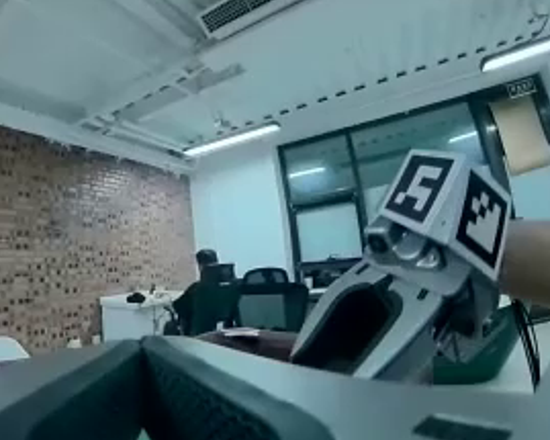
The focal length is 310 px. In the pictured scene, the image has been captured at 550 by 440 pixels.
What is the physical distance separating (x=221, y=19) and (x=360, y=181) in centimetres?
394.9

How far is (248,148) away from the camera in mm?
5945

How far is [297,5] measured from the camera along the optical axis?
2.239 m

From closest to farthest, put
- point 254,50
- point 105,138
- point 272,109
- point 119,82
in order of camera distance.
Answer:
point 254,50 < point 119,82 < point 105,138 < point 272,109

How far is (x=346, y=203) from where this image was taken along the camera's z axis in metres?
5.659

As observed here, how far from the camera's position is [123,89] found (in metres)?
3.402

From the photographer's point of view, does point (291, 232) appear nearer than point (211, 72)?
No

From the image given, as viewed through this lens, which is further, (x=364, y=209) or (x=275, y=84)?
(x=364, y=209)

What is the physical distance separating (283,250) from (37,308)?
13.698 ft

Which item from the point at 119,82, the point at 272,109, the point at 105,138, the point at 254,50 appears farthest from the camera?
the point at 272,109

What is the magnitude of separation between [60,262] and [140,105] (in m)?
2.522

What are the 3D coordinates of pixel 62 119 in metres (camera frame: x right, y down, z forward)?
(-2.874, -1.390, 3.403)

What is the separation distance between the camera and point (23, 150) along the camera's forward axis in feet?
9.349

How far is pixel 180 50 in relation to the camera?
299.7 cm

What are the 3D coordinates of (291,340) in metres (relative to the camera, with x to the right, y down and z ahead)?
(0.050, 0.294, 0.781)

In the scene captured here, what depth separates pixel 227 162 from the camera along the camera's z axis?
6.078m

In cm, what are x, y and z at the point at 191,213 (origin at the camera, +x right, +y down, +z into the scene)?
(-180.4, -11.5, 668.2)

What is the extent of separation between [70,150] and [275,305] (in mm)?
3417

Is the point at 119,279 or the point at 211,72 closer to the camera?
the point at 211,72

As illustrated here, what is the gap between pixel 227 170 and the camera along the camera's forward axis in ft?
19.973

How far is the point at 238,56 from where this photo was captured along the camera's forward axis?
271.5 centimetres

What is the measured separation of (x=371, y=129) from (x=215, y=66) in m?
3.456

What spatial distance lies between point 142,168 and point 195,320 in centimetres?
315.7
